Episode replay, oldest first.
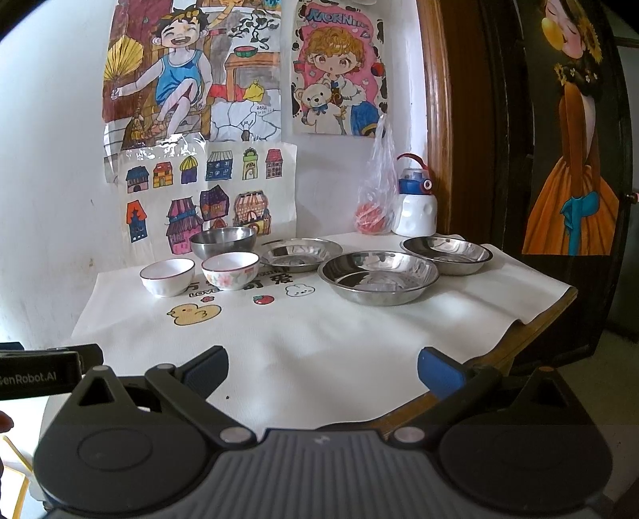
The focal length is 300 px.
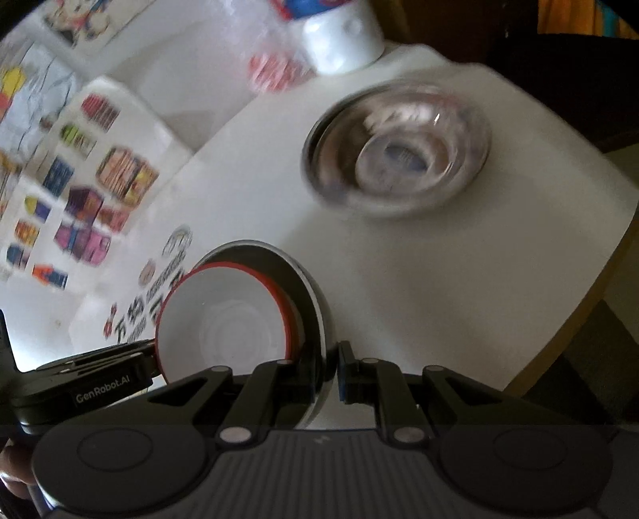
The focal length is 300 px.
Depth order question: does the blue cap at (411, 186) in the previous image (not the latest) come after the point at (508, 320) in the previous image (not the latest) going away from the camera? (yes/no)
yes

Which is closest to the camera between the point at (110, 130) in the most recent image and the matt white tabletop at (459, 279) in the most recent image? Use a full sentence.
In the comparison between the point at (110, 130) in the most recent image and the matt white tabletop at (459, 279) in the most recent image, the closer to the camera is the matt white tabletop at (459, 279) in the most recent image.

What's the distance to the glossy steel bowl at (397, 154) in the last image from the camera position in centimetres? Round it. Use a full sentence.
The camera sees the glossy steel bowl at (397, 154) in the last image at a depth of 21 centimetres.

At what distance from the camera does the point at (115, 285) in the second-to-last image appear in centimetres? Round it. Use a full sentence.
The point at (115, 285) in the second-to-last image lies at roughly 43 centimetres from the camera.

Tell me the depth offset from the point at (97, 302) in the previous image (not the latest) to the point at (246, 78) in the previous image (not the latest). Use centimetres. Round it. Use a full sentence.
Along the optical axis, the point at (246, 78) in the previous image (not the latest) is offset behind the point at (97, 302) in the previous image (not the latest) by 13 centimetres.

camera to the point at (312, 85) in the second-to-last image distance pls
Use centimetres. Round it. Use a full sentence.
The depth of the point at (312, 85) in the second-to-last image is 56 centimetres.

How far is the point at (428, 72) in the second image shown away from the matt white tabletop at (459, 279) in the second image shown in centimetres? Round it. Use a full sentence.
The real-world distance between the point at (428, 72) in the second image shown and the matt white tabletop at (459, 279) in the second image shown is approximately 21 centimetres.

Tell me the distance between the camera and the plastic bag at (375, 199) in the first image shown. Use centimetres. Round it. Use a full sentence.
The plastic bag at (375, 199) in the first image shown sits 64 centimetres from the camera.

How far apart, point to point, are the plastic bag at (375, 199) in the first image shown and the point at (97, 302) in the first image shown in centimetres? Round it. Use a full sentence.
From the plastic bag at (375, 199) in the first image shown to the point at (97, 302) in the first image shown it is 59 centimetres.

